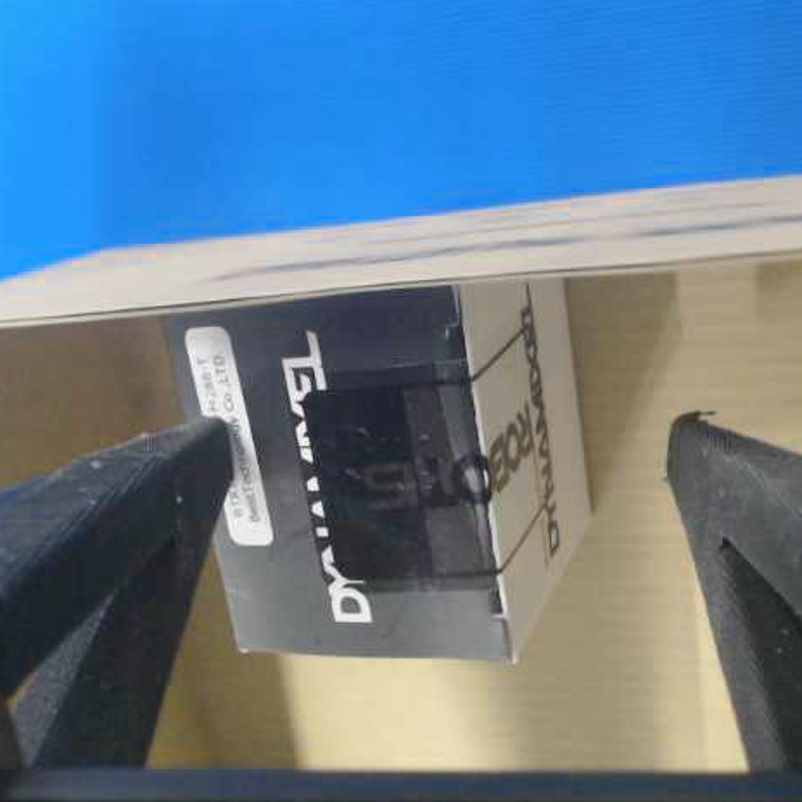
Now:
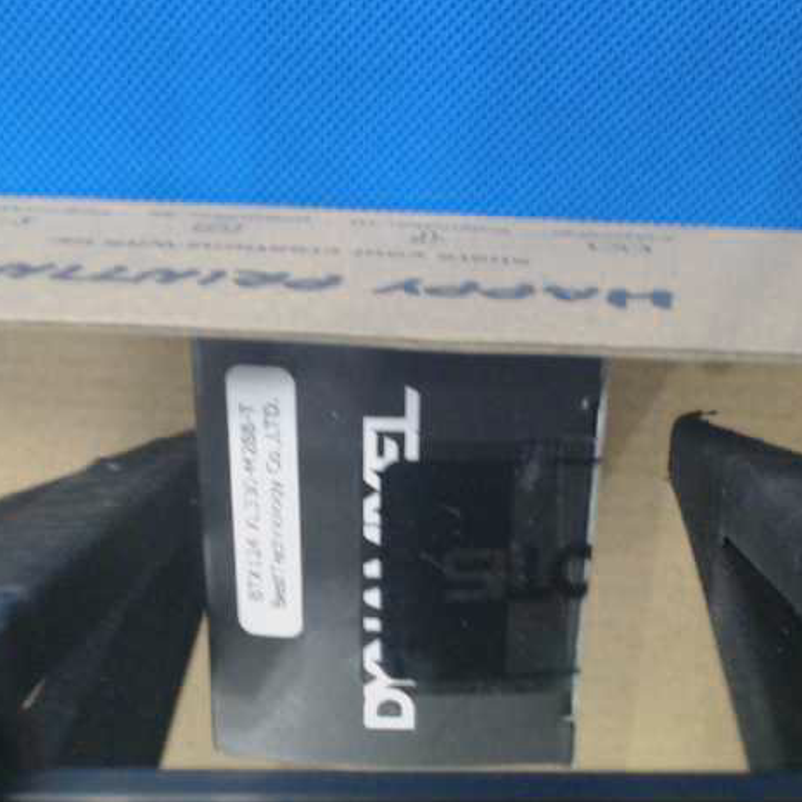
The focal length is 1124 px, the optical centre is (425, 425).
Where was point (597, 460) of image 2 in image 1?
moved
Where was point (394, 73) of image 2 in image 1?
[544, 74]
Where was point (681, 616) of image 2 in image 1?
out of view
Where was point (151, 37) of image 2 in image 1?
[340, 87]
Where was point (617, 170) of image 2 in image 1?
[767, 120]
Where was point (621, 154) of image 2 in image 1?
[768, 105]
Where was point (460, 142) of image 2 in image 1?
[613, 124]
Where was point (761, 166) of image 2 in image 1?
out of view
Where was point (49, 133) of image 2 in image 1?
[275, 183]
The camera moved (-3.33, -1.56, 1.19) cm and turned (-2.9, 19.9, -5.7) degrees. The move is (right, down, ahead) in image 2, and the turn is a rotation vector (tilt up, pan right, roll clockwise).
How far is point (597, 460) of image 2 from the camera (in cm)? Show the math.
Same point in image 1: it moved, so can't triangulate
Estimated depth: about 13.1 cm
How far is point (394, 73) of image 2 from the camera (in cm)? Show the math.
Same point in image 1: (544, 74)
Lens distortion: small
Without the rotation = (544, 74) rotated by (2.9, -19.9, 5.7) degrees = (186, -3)
Shift in x = 186 - 394 = -208 px
Pixels from centre = 186 - 425 = -239 px
Depth = (focal length * move right - pixels from centre * move ahead) / shift = (1124 * (-3.33) - (-239) * 1.19) / (-208) = (-3742.92 - (-284.41)) / (-208) = -3458.51 / (-208) = 16.6 cm
